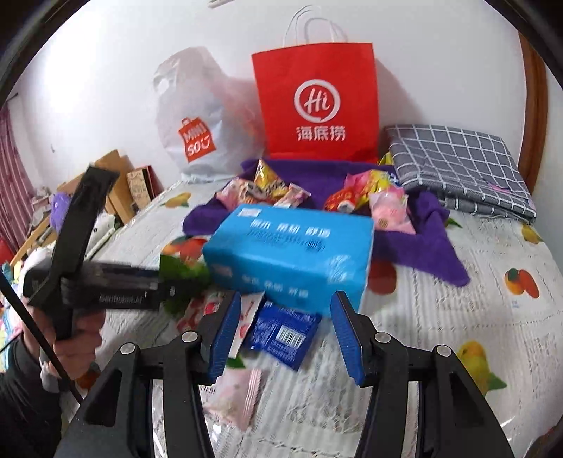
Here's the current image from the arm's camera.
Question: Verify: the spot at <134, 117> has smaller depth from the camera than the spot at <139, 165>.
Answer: yes

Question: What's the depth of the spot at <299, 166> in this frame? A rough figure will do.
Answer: approx. 41 centimeters

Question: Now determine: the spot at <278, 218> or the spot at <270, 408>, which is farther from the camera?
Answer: the spot at <278, 218>

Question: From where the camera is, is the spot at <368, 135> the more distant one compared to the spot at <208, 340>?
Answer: yes

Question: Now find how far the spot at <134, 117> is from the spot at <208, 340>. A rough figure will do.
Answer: approx. 88 centimeters

